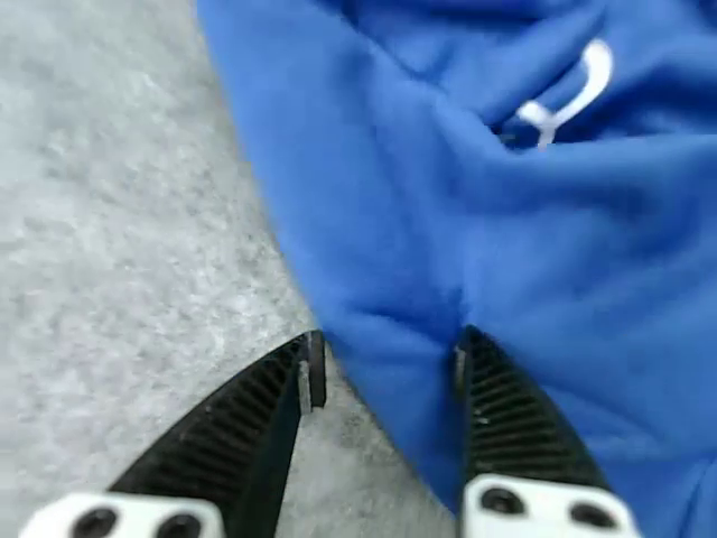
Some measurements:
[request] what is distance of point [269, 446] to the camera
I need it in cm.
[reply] 9.3 centimeters
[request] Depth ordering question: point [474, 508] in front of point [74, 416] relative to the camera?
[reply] Yes
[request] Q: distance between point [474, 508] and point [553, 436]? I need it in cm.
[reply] 2.6 centimeters
